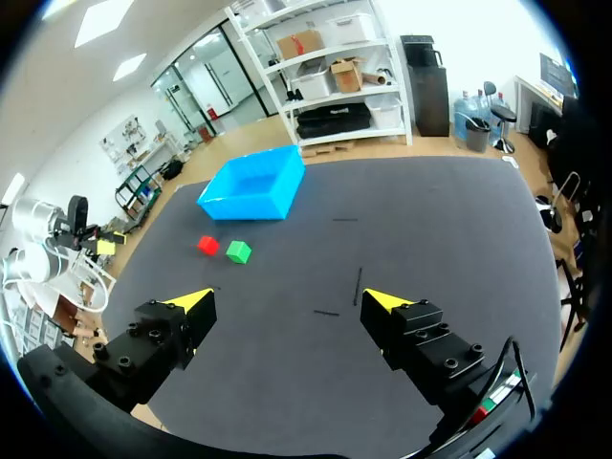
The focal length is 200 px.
From the viewpoint of this shot, is the point at x=452, y=117 under 0.7 m away? Reply YES or NO.
Answer:
NO.
How far back from the lens is the point at x=361, y=207?
Answer:
About 0.349 m.
what is distance of the point at x=448, y=135 to the camera
Answer:
Maybe 1.365 m.
Distance from the point at x=406, y=186 to the point at x=452, y=117?
Answer:
Best guess: 1.867 m.
Quick one: depth of the point at x=181, y=149?
Answer:
Around 4.024 m.
Which one is deeper in the image, the point at x=291, y=313 or the point at x=406, y=186?
Answer:
I'd go with the point at x=406, y=186.
